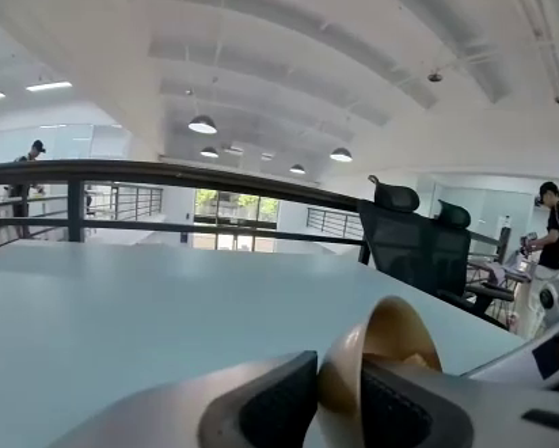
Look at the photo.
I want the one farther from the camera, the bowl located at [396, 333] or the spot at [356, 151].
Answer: The spot at [356, 151]
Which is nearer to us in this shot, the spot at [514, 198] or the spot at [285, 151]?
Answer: The spot at [514, 198]
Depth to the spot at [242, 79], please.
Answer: 408 cm
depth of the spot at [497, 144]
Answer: 233 cm
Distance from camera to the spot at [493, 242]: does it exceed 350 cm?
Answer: Nope
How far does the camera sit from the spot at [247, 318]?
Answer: 29 cm
